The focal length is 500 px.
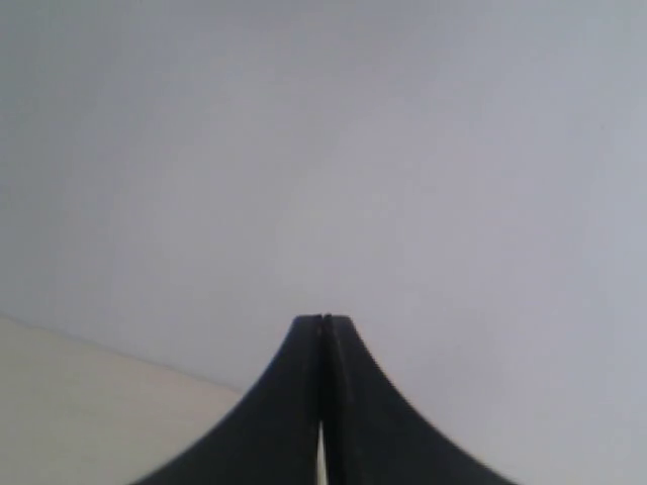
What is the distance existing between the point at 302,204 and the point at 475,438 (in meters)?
0.424

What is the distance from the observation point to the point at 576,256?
66.5 centimetres

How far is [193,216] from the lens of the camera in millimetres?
630

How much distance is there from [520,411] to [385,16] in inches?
22.27

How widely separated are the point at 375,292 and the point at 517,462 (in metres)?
0.338

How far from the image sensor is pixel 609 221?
65.3 centimetres

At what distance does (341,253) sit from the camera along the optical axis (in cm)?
65.2

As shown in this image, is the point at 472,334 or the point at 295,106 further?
the point at 472,334

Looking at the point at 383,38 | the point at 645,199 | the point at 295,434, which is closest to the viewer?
the point at 295,434

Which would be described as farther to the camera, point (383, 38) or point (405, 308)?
point (405, 308)

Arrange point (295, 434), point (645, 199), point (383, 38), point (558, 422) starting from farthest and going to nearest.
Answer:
1. point (558, 422)
2. point (645, 199)
3. point (383, 38)
4. point (295, 434)

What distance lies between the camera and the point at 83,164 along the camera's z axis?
608mm

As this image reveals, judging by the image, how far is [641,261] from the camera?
2.187 ft

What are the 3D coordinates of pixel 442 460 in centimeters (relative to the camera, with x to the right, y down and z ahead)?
(1.5, 3.1, 6.4)

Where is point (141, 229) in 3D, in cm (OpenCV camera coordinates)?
(-22.7, 1.2, 62.9)

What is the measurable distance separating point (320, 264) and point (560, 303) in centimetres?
33.1

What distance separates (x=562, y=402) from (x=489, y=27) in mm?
520

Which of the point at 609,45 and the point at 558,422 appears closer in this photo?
the point at 609,45

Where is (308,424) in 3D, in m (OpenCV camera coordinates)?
(-0.002, 0.030, 0.074)

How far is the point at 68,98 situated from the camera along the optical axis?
0.592 m

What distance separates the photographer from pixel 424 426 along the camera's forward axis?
74 millimetres

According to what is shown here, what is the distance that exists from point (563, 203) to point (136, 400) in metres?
0.577

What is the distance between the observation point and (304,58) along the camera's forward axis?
1.935 feet
